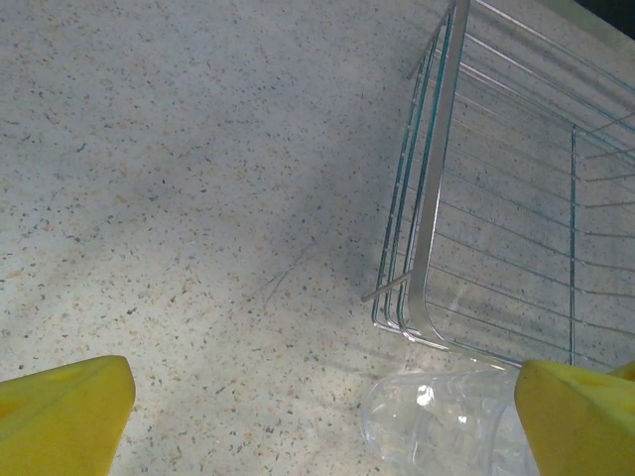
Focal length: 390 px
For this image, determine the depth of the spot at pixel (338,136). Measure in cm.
34.3 cm or so.
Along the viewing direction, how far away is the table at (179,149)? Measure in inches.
Looks like 11.4 in.
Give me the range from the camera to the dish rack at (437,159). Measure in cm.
About 23.0 cm from the camera.
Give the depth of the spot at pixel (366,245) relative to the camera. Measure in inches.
Roughly 12.7 in from the viewpoint.
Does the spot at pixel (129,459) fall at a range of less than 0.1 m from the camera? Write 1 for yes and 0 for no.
0
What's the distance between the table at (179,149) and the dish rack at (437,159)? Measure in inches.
7.3 in
